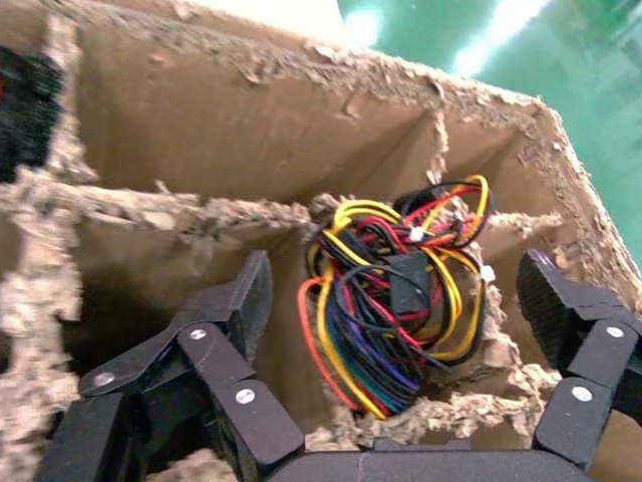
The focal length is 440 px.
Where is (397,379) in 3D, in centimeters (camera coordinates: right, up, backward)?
(3.0, -5.3, -16.6)

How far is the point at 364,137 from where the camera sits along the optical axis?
0.257 metres

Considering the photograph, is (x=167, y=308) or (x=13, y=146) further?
(x=167, y=308)

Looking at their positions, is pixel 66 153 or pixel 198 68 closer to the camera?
pixel 66 153

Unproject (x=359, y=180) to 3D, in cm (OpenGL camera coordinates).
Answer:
(2.6, 4.0, -28.7)

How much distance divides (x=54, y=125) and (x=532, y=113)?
0.259m

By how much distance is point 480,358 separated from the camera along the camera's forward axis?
0.614ft

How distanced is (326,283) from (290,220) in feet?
0.097

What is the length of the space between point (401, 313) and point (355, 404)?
1.55 inches

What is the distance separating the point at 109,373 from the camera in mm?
97

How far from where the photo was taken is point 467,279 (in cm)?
19.2

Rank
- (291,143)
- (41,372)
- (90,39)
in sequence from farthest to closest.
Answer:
(291,143), (90,39), (41,372)

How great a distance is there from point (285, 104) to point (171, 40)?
0.061 m

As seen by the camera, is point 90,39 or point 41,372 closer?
point 41,372

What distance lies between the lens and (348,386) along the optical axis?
16.2cm

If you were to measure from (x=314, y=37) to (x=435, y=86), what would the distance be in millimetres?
74

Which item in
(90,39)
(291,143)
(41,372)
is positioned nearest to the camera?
(41,372)

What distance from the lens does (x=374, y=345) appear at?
0.555 feet

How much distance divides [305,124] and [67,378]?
0.538 feet

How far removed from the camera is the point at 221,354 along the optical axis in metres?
0.099

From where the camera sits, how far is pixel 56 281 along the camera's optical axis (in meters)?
0.137

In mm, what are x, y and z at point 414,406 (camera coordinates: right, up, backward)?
(37, -65, -168)

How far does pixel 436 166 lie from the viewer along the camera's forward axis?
9.40 inches
